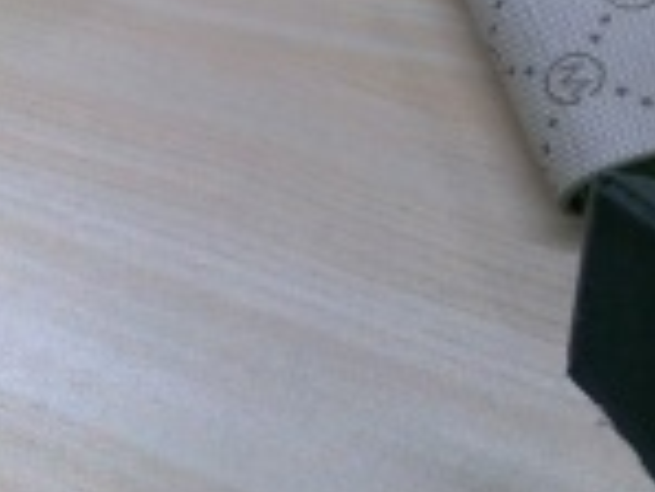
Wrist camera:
**Question:** Straight-line distance, the spot at (10, 410) to the spot at (265, 344) in inches? Just the number.
**Answer:** 1.6

**Question:** So how far away from us is the spot at (265, 344) in this picture in inches? Just the number.
**Answer:** 6.0

**Question:** Let me know the depth of the spot at (85, 463). In inches, please. Just the number.
**Answer:** 5.7

**Question:** I need to know: is the spot at (243, 15) over 3.8 inches from the camera? Reply YES or NO.
**Answer:** YES.

